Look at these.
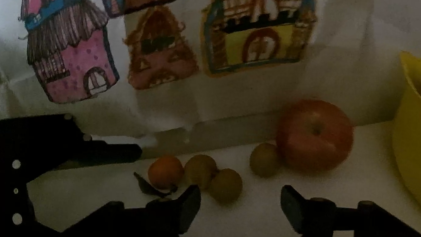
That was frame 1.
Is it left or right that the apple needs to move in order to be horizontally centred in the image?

left

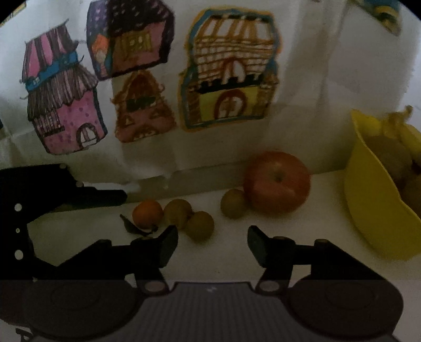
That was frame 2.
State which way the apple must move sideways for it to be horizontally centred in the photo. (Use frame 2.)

left

